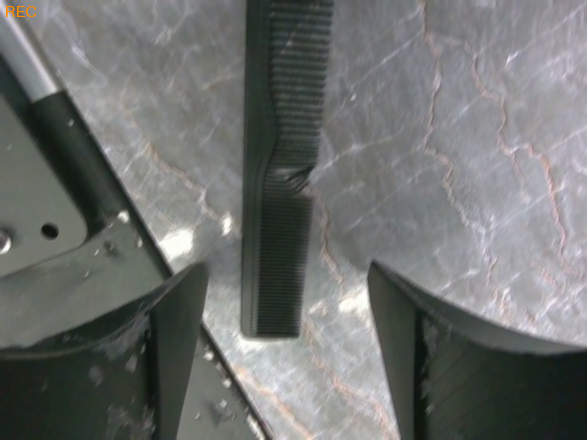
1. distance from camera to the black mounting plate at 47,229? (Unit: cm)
13.5 cm
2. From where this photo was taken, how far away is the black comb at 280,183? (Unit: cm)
13.9 cm
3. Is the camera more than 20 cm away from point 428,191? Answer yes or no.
no
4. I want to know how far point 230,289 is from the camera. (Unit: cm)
15.6 cm
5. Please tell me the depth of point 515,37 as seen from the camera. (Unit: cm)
12.2 cm
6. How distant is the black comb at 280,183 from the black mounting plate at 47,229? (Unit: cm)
9.0 cm
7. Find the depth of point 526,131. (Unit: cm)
13.4 cm
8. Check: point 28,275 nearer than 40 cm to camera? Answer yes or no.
yes
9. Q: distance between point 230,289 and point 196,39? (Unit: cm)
9.8 cm
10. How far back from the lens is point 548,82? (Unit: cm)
12.8 cm
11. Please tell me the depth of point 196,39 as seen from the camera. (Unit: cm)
12.0 cm
